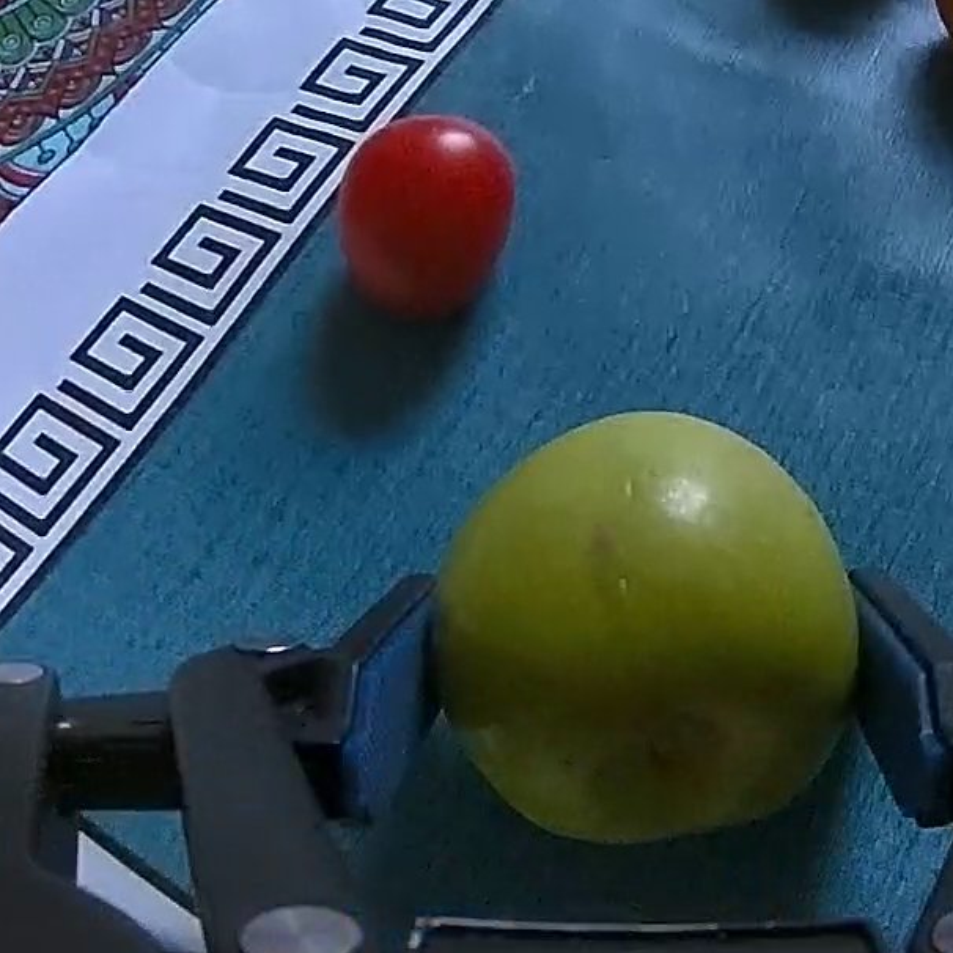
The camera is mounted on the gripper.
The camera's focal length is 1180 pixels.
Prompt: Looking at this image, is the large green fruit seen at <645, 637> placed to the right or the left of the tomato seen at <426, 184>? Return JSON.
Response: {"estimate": "right"}

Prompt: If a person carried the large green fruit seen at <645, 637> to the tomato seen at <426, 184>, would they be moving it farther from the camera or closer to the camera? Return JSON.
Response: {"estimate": "farther"}

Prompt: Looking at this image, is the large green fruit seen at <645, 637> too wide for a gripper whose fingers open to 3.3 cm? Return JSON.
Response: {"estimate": true}

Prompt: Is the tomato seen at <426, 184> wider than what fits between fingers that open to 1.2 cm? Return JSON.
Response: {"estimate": true}

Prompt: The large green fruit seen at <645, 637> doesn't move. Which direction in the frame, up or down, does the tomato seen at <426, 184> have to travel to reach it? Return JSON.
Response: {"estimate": "down"}

